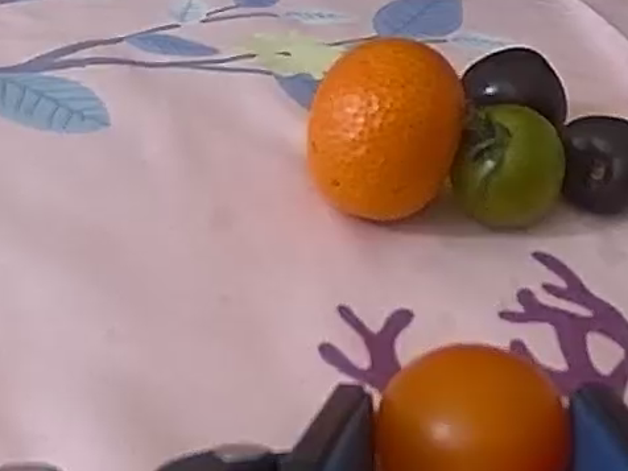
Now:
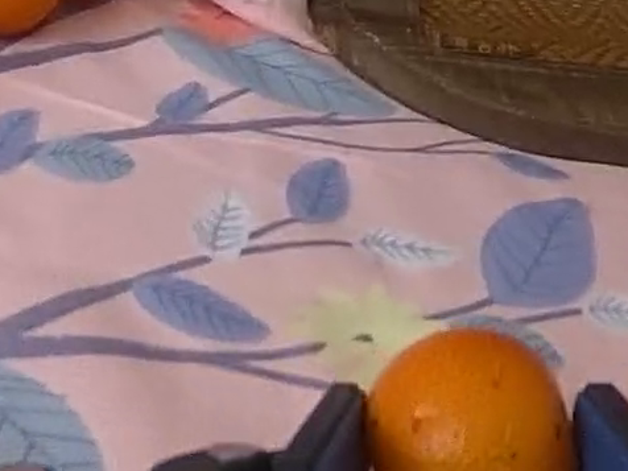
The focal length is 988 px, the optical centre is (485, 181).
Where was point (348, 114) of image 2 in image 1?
out of view
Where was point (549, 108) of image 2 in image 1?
out of view
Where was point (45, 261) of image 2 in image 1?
[67, 32]
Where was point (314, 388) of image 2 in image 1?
[248, 74]
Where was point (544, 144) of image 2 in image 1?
out of view
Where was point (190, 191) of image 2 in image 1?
out of view
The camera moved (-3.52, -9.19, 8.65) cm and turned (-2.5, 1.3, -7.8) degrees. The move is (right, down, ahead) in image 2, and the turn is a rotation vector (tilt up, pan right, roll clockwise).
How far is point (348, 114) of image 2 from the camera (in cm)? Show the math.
Same point in image 1: out of view, so can't triangulate
Estimated depth ≈ 27.5 cm
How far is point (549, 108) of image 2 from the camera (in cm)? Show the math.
Same point in image 1: out of view, so can't triangulate
Estimated depth ≈ 29.6 cm
